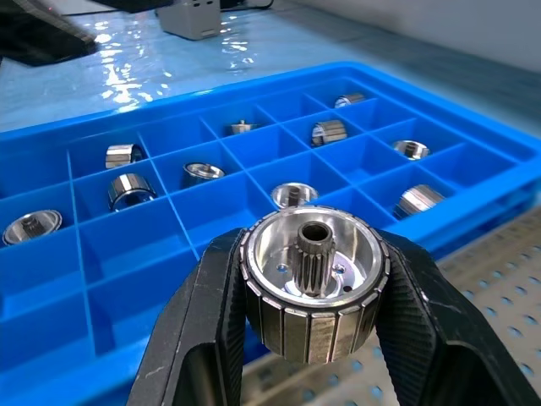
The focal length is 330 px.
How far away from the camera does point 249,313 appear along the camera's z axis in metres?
0.08

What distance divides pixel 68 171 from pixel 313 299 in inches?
8.99

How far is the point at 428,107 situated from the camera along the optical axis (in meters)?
0.28

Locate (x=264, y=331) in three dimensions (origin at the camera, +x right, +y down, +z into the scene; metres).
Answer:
(0.000, 0.030, 0.077)

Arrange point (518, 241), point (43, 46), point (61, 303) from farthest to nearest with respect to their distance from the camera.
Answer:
point (518, 241)
point (61, 303)
point (43, 46)

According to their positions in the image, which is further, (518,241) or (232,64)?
(232,64)

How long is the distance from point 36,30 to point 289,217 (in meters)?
0.11

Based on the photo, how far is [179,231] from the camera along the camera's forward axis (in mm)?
225

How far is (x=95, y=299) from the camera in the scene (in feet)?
0.53

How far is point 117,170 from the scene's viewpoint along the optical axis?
238mm

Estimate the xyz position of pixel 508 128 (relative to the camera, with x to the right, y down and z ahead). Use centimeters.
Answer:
(17.5, -5.3, 23.5)

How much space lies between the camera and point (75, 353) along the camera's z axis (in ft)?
0.53

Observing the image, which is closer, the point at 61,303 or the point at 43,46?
the point at 43,46

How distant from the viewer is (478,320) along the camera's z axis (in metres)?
0.06

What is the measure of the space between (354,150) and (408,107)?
2.92 inches

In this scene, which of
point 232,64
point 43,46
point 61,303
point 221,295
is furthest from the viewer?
point 232,64

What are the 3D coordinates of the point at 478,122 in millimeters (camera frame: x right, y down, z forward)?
(159, -60, 245)

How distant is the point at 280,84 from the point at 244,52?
292 mm

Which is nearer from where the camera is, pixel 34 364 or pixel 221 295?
pixel 221 295

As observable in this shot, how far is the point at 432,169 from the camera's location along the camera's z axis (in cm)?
24.9

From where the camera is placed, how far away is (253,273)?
75mm

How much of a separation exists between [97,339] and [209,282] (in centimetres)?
10.5

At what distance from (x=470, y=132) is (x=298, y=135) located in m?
0.14
